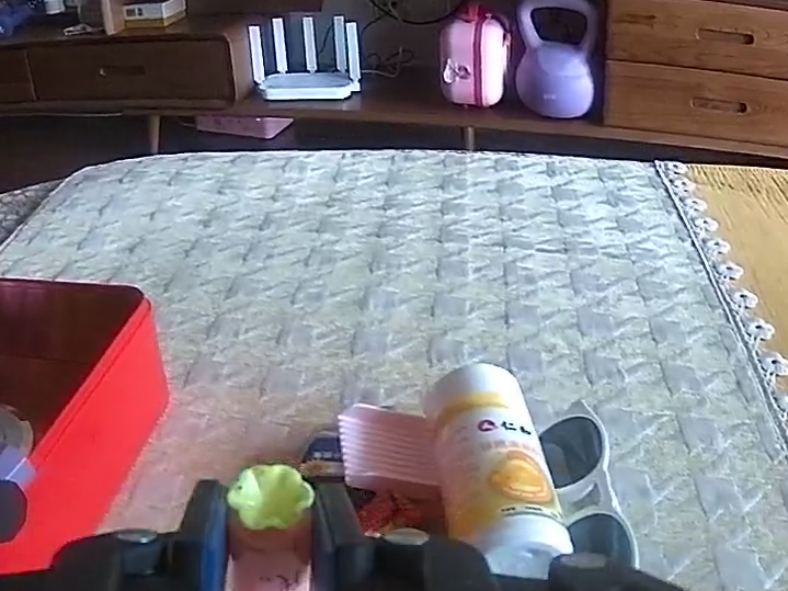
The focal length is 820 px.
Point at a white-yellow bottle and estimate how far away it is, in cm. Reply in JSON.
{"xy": [499, 495], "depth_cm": 28.5}
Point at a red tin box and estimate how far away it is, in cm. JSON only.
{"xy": [72, 327], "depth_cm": 43.0}
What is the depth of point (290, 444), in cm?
38.9
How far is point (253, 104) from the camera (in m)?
1.884
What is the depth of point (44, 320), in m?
0.434
